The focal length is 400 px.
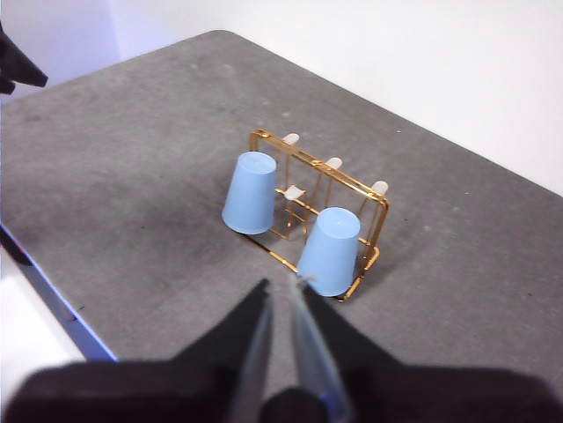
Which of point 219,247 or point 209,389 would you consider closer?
point 209,389

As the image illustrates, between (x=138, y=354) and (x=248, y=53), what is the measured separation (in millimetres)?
809

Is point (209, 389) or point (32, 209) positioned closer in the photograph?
point (209, 389)

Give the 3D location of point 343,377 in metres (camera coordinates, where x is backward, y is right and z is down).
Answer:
(-0.081, 0.011, 0.034)

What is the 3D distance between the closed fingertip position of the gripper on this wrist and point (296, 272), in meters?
0.49

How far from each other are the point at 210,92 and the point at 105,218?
0.41 meters

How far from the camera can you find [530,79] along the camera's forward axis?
718 millimetres

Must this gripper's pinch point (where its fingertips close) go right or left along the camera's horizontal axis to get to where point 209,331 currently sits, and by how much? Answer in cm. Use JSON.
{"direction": "left", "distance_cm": 1.8}

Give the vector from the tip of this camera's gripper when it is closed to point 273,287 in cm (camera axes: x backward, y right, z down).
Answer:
(-46.5, -2.3, 9.1)

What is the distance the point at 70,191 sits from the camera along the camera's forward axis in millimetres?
683

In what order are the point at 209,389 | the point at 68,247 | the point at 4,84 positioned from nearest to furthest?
the point at 209,389 < the point at 4,84 < the point at 68,247

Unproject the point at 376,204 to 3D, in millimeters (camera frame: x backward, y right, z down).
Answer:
(-730, 161, -10)

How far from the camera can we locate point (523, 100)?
2.446 feet

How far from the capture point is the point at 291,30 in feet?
3.24

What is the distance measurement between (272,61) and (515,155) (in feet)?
2.02

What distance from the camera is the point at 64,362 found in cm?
50.3

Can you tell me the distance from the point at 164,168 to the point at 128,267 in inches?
8.58

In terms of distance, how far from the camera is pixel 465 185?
785 mm

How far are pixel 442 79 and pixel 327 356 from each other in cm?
84.9

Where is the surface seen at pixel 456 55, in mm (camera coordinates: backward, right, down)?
(-777, 328, -300)

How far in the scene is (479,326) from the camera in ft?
1.92

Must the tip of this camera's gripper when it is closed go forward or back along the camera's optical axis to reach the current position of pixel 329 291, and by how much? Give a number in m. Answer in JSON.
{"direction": "forward", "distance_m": 0.412}

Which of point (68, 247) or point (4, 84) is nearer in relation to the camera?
point (4, 84)

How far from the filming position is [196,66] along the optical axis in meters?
0.98

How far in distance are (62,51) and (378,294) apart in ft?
4.04

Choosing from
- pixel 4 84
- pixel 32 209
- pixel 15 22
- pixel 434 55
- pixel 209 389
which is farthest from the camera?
pixel 15 22

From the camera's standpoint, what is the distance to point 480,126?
82.4 centimetres
